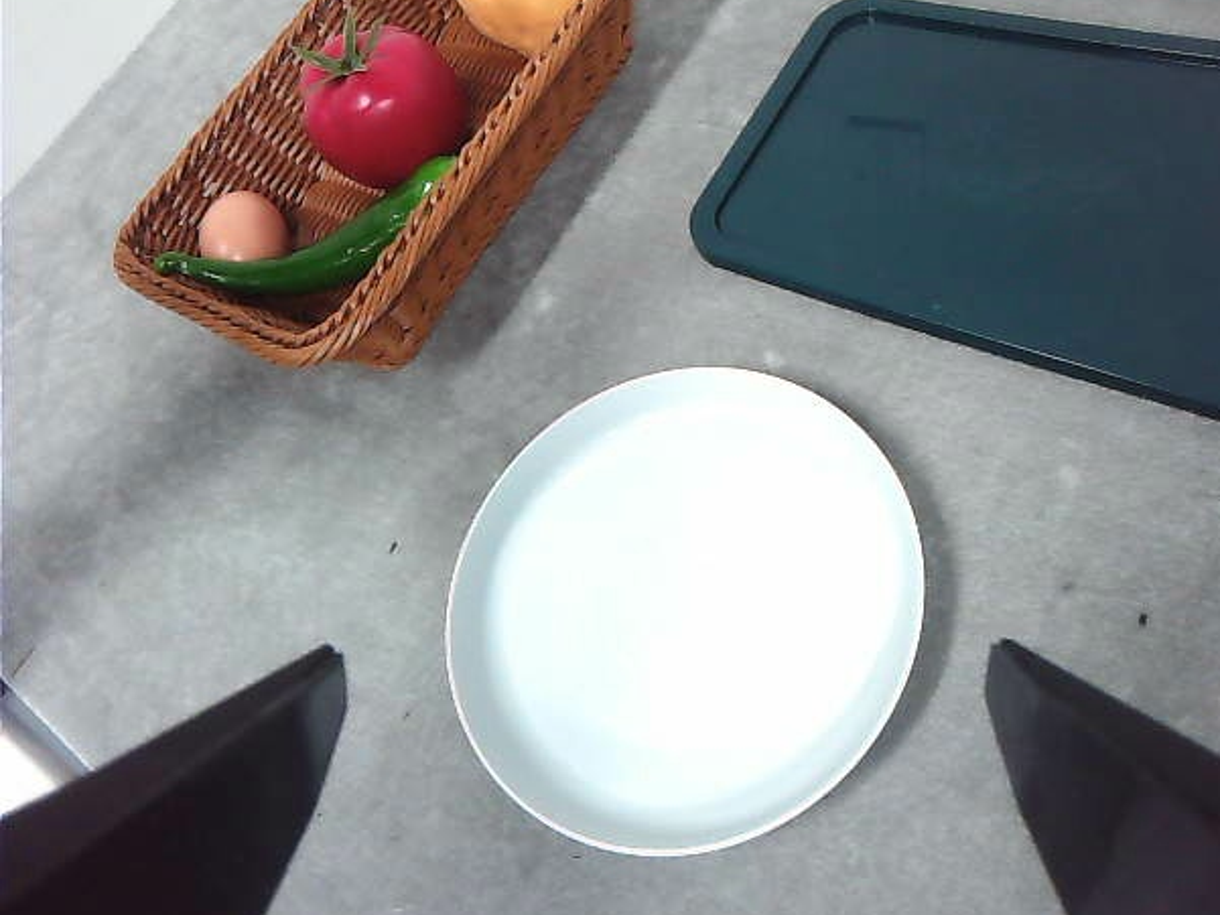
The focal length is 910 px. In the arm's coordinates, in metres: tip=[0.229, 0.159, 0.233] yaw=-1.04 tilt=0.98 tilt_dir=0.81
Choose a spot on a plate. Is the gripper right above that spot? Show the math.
Plate: at (687, 601)
Where the gripper would land: (912, 872)
Gap right in the picture ~ -0.069 m
Gap up in the picture ~ 0.095 m
Picture right, in the arm's axes = (cos(yaw), sin(yaw)) = (cos(-1.04), sin(-1.04)) = (0.506, -0.862)
Picture up, in the arm's axes = (-sin(yaw), cos(yaw)) = (0.862, 0.506)
Move = gap right * picture right + gap up * picture up = -0.069 * (0.506, -0.862) + 0.095 * (0.862, 0.506) = (0.047, 0.108) m
Goal = tip + move = (0.229, 0.159) + (0.047, 0.108) = (0.276, 0.267) m
Length of the move = sqrt(0.047**2 + 0.108**2) = 0.118 m
Lined up (within 0.02 m)? 0.118 >= 0.02, so no
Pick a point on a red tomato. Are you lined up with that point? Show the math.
Red tomato: at (382, 102)
Where the gripper would land: (912, 872)
Gap right in the picture ~ -0.200 m
Gap up in the picture ~ 0.348 m
Picture right, in the arm's axes = (cos(yaw), sin(yaw)) = (cos(-1.04), sin(-1.04)) = (0.506, -0.862)
Picture up, in the arm's axes = (-sin(yaw), cos(yaw)) = (0.862, 0.506)
Move = gap right * picture right + gap up * picture up = -0.200 * (0.506, -0.862) + 0.348 * (0.862, 0.506) = (0.199, 0.348) m
Goal = tip + move = (0.229, 0.159) + (0.199, 0.348) = (0.428, 0.507) m
Length of the move = sqrt(0.199**2 + 0.348**2) = 0.401 m
Lined up (within 0.02 m)? 0.401 >= 0.02, so no
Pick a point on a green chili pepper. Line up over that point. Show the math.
Green chili pepper: at (315, 254)
Where the gripper would land: (912, 872)
Gap right in the picture ~ -0.247 m
Gap up in the picture ~ 0.286 m
Picture right, in the arm's axes = (cos(yaw), sin(yaw)) = (cos(-1.04), sin(-1.04)) = (0.506, -0.862)
Picture up, in the arm's axes = (-sin(yaw), cos(yaw)) = (0.862, 0.506)
Move = gap right * picture right + gap up * picture up = -0.247 * (0.506, -0.862) + 0.286 * (0.862, 0.506) = (0.122, 0.358) m
Goal = tip + move = (0.229, 0.159) + (0.122, 0.358) = (0.351, 0.517) m
Length of the move = sqrt(0.122**2 + 0.358**2) = 0.378 m
Lined up to begin with (within 0.02 m)? 0.378 >= 0.02, so no
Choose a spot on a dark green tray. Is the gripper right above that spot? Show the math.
Dark green tray: at (1026, 191)
Where the gripper would land: (912, 872)
Gap right in the picture ~ 0.082 m
Gap up in the picture ~ 0.254 m
Picture right, in the arm's axes = (cos(yaw), sin(yaw)) = (cos(-1.04), sin(-1.04)) = (0.506, -0.862)
Picture up, in the arm's axes = (-sin(yaw), cos(yaw)) = (0.862, 0.506)
Move = gap right * picture right + gap up * picture up = 0.082 * (0.506, -0.862) + 0.254 * (0.862, 0.506) = (0.260, 0.058) m
Goal = tip + move = (0.229, 0.159) + (0.260, 0.058) = (0.489, 0.217) m
Length of the move = sqrt(0.260**2 + 0.058**2) = 0.266 m
Lined up (within 0.02 m)? 0.266 >= 0.02, so no
